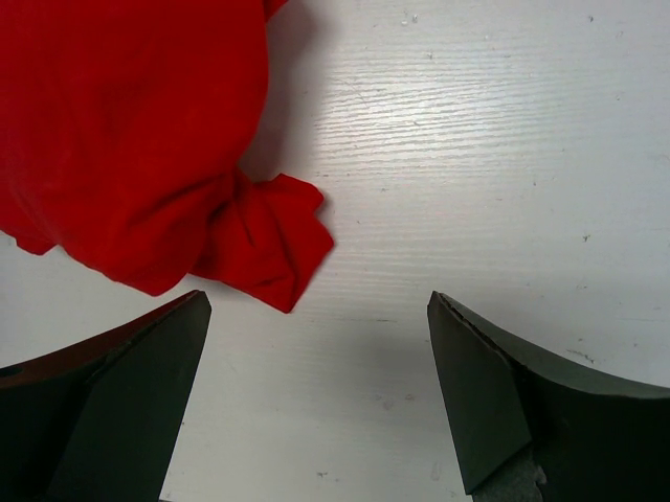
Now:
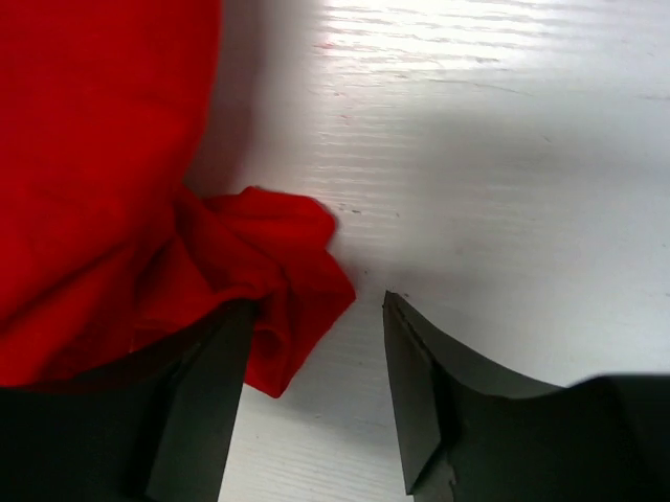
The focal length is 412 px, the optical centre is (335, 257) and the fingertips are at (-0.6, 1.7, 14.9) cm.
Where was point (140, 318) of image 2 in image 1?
[205, 251]
